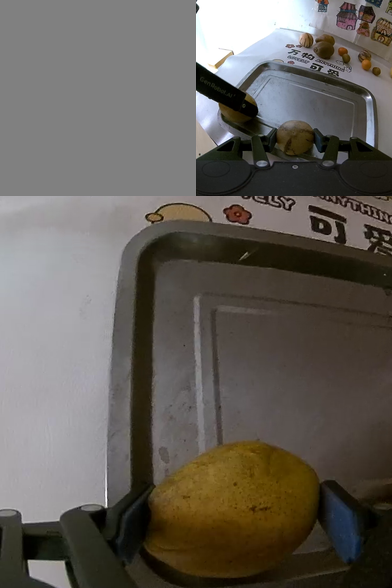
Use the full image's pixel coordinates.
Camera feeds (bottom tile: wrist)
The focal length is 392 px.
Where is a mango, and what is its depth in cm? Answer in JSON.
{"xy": [234, 507], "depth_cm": 12.2}
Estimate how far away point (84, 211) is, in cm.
21.5
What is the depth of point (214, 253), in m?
0.224
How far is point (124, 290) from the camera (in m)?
0.189
